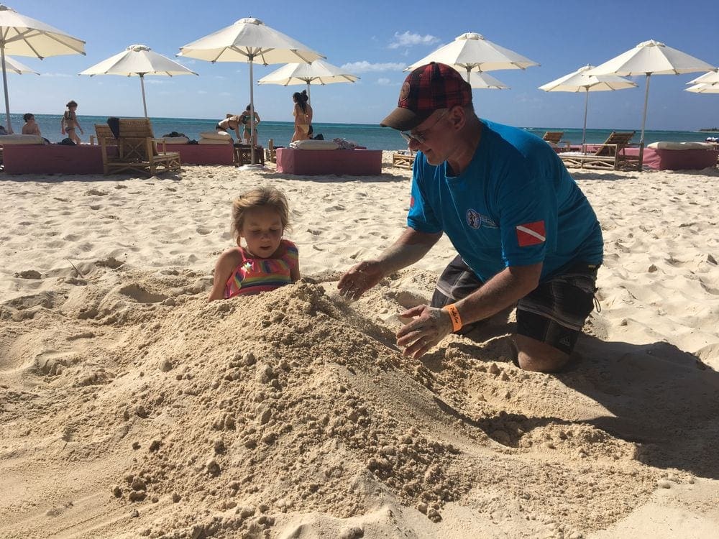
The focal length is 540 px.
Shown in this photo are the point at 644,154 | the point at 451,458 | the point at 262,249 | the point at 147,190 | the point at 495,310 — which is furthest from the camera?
the point at 644,154

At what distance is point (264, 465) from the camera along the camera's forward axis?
65.1 inches

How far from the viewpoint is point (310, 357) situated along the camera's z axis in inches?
80.4

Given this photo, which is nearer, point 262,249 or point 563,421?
point 563,421

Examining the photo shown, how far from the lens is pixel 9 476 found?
70.7 inches

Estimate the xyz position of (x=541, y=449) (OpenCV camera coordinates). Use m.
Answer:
(0.70, 0.69, 2.06)

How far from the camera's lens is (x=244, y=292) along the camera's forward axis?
2791 mm

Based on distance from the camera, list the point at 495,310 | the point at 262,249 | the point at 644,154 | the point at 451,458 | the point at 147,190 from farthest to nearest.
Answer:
1. the point at 644,154
2. the point at 147,190
3. the point at 262,249
4. the point at 495,310
5. the point at 451,458

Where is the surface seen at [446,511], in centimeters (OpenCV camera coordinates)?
(26, 72, 159)

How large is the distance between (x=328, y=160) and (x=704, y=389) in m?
8.45

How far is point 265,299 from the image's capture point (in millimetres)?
2352

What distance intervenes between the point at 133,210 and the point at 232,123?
8990 mm

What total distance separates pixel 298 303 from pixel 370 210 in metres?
4.33

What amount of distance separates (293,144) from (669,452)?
920 cm

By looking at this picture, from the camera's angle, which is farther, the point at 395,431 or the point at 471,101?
the point at 471,101

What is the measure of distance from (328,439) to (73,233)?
160 inches

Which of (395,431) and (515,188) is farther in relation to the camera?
(515,188)

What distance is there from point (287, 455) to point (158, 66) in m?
13.4

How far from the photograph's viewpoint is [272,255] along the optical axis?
2938 millimetres

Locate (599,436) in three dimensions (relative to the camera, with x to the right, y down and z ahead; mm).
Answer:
(955, 666, 2131)

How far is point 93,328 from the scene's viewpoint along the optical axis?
9.93ft

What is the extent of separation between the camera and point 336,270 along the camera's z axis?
13.2ft

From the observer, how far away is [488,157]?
228 cm
